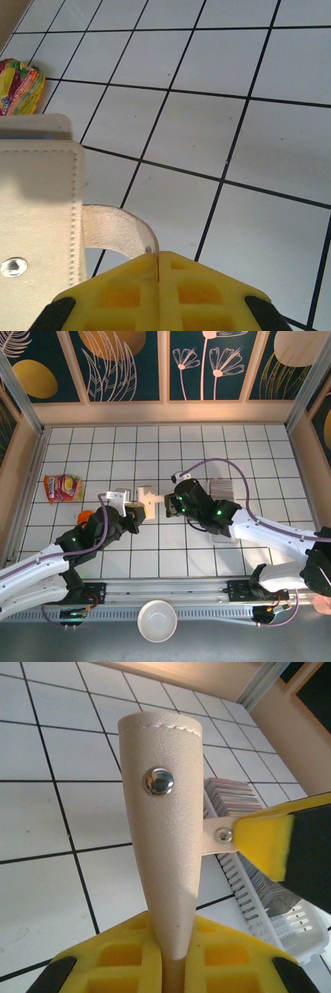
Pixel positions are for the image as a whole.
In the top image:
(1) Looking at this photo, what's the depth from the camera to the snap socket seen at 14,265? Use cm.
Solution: 10.3
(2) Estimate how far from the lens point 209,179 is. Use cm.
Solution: 28.6
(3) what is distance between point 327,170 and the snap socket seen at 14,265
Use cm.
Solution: 25.8
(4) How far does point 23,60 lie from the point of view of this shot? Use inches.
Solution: 19.4
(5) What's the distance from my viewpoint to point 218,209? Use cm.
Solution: 27.2
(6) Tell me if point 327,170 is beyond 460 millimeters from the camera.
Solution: No
